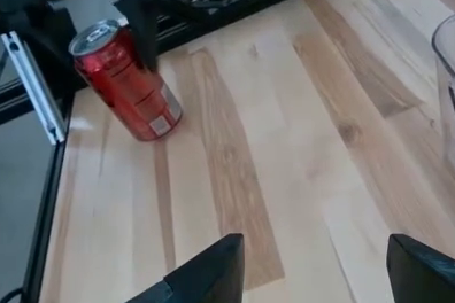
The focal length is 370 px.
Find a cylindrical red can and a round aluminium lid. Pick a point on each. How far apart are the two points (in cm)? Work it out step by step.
Cylindrical red can: at (132, 91), depth ≈ 37.0 cm
Round aluminium lid: at (94, 37), depth ≈ 35.1 cm
Offset in the image plane ≈ 5.5 cm
Depth offset = 37.0 - 35.1 = 1.9 cm
Distance = √(offset in the image plane² + depth offset²) = √(5.5² + 1.9²) = 5.8 cm
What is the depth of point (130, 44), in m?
0.35
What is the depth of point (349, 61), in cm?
41.6
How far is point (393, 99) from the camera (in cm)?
36.3
